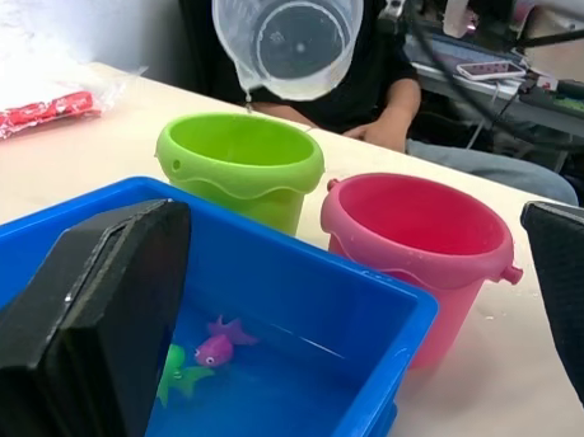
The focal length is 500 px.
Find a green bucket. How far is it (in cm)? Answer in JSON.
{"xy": [230, 170], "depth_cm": 30.0}
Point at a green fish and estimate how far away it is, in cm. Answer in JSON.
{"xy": [176, 376], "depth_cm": 25.4}
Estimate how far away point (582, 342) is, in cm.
7.8
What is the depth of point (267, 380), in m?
0.26
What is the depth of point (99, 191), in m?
0.28
